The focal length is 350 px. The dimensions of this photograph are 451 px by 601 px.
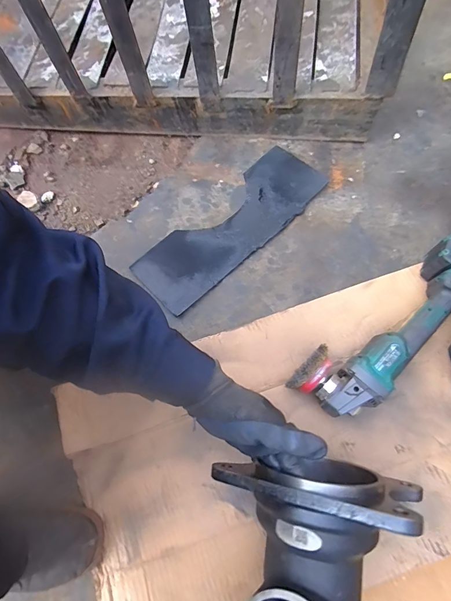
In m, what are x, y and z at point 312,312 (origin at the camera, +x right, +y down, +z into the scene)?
(0.147, 0.020, 0.594)

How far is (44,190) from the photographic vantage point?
0.773m

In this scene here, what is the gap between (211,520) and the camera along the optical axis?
489 mm

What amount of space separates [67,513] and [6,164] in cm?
74.1

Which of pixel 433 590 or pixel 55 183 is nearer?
pixel 433 590

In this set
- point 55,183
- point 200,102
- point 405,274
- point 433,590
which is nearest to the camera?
point 433,590

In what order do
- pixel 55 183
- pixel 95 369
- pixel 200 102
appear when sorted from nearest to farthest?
pixel 95 369, pixel 200 102, pixel 55 183

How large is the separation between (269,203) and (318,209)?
0.095 meters

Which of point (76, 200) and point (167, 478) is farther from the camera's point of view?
point (76, 200)

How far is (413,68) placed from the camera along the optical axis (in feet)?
2.726

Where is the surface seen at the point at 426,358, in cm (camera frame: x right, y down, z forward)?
(31.7, 9.2, 55.5)

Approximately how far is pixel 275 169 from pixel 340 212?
154 millimetres

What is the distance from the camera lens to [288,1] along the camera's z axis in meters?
0.514

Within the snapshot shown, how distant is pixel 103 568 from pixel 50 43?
2.748ft

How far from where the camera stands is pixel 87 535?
0.476 m

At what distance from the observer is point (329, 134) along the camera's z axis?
28.88 inches

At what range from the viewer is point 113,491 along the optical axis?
1.644 feet

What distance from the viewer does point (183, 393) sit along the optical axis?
0.345 meters

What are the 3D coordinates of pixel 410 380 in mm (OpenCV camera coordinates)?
(286, 125, 542)

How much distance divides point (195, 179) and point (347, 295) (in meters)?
0.382

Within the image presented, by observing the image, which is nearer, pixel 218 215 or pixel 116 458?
pixel 116 458

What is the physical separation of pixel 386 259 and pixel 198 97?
46.2 cm

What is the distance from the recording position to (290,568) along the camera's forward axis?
1.135 ft
